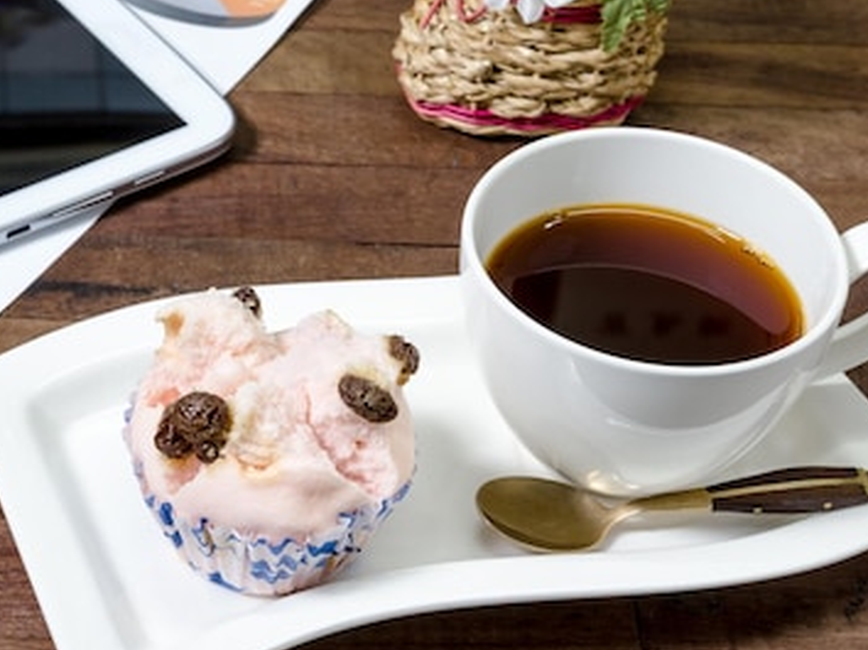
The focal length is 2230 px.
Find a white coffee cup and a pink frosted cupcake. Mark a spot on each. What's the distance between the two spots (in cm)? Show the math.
White coffee cup: at (660, 398), depth ≈ 50.0 cm
Pink frosted cupcake: at (270, 440), depth ≈ 50.2 cm
Gap in the image plane ≈ 8.8 cm
Depth gap = 50.2 - 50.0 = 0.2 cm
Straight-line distance = √(gap in the image plane² + depth gap²) = √(8.8² + 0.2²) = 8.8 cm
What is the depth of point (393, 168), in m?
0.654
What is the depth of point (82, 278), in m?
0.617
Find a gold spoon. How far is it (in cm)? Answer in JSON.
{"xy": [753, 494], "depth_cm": 53.2}
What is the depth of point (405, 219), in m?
0.636
